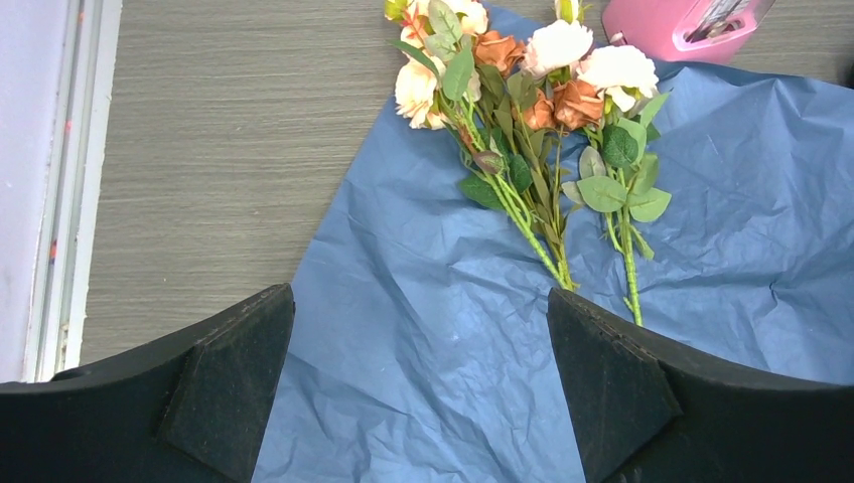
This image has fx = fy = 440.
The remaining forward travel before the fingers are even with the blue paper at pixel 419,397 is 4.6 cm.
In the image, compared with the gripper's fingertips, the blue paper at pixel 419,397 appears lower.
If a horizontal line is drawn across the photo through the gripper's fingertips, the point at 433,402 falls below it.
